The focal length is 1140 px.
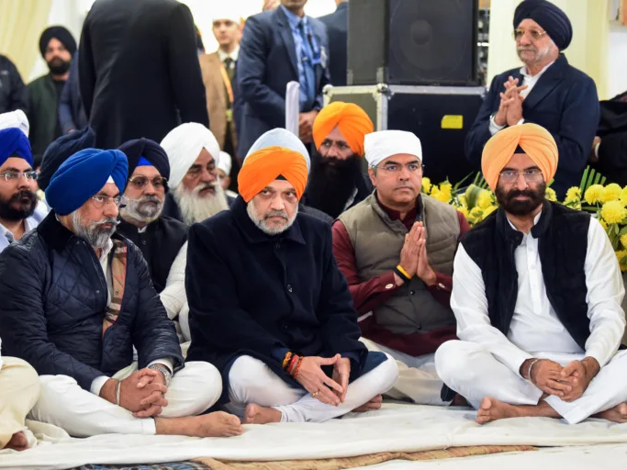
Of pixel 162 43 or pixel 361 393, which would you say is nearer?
pixel 361 393

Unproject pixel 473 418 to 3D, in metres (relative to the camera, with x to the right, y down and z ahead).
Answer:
(0.62, 0.71, 4.40)

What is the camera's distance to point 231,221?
4.60m

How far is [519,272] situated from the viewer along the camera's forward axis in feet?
15.1

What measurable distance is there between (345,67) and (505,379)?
3.70 m

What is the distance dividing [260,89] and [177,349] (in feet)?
10.4

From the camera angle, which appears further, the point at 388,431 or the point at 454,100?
the point at 454,100

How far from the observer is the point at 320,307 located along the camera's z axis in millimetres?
4637

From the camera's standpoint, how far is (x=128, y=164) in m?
4.79

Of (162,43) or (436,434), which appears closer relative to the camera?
(436,434)

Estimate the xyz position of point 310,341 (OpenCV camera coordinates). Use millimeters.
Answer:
(-11, 429, 4566)

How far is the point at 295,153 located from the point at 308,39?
276 centimetres

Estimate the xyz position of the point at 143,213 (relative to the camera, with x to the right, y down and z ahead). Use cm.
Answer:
(-76, -10, 508)

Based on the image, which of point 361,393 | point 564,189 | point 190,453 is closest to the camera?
point 190,453

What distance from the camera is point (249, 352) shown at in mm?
4365

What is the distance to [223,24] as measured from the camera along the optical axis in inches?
340

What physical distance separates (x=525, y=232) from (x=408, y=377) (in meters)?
0.80

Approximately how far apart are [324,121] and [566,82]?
50.5 inches

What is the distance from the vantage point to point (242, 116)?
7.51 metres

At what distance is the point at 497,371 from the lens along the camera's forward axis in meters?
4.37

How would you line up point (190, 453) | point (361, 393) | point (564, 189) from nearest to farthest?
point (190, 453) → point (361, 393) → point (564, 189)

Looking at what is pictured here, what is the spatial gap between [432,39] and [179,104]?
1472 mm

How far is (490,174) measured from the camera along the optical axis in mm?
4685
